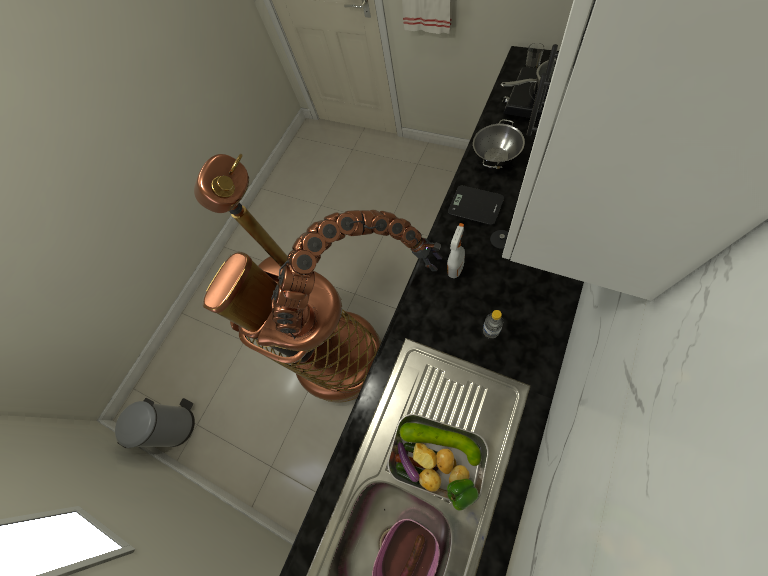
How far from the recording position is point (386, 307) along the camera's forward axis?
2.463m

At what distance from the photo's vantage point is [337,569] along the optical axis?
128.9 cm

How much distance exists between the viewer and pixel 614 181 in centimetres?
51.6

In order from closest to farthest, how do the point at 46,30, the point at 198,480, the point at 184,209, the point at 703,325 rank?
1. the point at 703,325
2. the point at 46,30
3. the point at 198,480
4. the point at 184,209

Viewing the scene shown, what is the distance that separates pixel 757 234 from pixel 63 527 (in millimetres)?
2032

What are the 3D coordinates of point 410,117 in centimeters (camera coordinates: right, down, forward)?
(20.9, -134.5, 283.2)

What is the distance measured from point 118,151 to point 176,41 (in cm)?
73.5

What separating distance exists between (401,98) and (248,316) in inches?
81.66

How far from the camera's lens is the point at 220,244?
2873 mm

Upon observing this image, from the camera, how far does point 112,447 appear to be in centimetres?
209.6

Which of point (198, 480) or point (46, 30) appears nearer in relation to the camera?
point (46, 30)

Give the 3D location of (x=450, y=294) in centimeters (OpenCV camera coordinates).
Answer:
(28.2, 2.8, 152.1)

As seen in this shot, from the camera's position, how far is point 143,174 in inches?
84.99

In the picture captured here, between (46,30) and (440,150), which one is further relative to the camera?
(440,150)

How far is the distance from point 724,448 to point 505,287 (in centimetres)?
110.2

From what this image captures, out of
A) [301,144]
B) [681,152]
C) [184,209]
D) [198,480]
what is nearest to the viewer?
[681,152]

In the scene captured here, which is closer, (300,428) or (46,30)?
(46,30)

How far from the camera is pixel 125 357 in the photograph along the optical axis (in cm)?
243.2

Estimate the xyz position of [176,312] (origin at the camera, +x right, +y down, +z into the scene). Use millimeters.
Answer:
(-1553, 183, 2687)

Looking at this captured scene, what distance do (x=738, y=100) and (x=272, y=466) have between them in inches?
96.47

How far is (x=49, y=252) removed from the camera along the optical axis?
6.061 feet

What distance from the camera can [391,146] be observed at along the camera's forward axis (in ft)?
9.930

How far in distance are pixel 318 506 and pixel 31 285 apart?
71.85 inches
